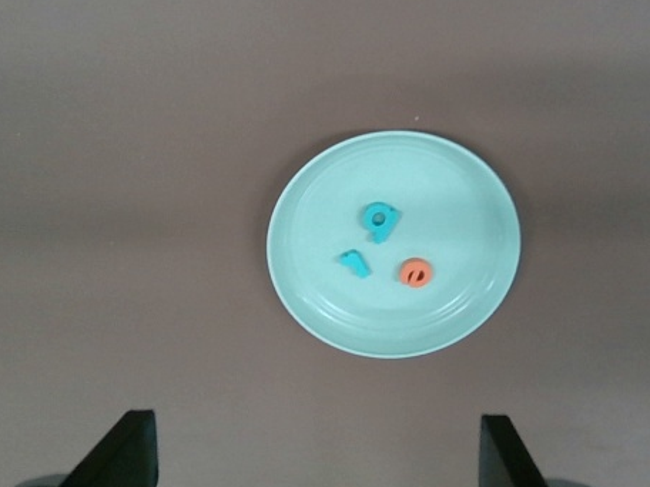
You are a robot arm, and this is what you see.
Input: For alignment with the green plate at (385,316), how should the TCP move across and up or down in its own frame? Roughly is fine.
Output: 36 millimetres to the right and 55 millimetres down
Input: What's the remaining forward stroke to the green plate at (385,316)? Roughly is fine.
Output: 309 millimetres
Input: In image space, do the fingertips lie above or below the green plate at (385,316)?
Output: below
